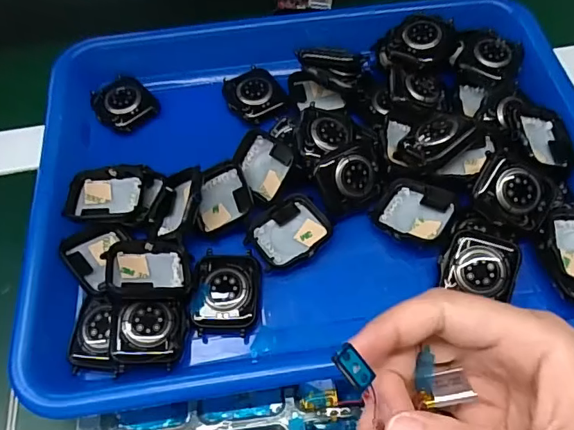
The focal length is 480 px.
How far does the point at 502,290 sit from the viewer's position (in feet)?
0.792

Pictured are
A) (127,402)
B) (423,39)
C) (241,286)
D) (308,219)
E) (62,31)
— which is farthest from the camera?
(62,31)

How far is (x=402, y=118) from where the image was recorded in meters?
0.303

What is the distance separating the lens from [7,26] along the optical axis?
1548 millimetres

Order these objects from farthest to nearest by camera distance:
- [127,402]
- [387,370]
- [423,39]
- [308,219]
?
1. [423,39]
2. [308,219]
3. [127,402]
4. [387,370]

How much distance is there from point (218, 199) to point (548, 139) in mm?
204

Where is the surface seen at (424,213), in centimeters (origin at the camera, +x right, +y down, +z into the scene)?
(7.9, -0.1, 27.4)

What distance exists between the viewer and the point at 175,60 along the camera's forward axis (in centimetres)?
36.5

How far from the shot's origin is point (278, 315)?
0.259m

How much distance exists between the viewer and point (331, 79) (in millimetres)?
309

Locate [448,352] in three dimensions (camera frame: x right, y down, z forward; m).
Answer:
(0.066, 0.056, 0.194)

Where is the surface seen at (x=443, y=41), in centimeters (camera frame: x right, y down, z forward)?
(10.4, -11.6, 31.7)

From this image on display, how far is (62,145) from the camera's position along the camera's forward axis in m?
0.289

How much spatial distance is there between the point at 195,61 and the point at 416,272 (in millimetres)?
234

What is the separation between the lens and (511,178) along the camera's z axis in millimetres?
254

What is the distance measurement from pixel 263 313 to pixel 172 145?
129 millimetres

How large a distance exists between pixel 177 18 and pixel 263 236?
1.185m

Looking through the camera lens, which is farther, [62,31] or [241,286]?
[62,31]

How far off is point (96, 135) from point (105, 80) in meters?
0.043

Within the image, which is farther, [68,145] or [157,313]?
[68,145]

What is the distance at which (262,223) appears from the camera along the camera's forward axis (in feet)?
0.907

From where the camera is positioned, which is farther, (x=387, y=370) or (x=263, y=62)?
(x=263, y=62)

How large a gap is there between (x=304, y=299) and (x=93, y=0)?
1952mm
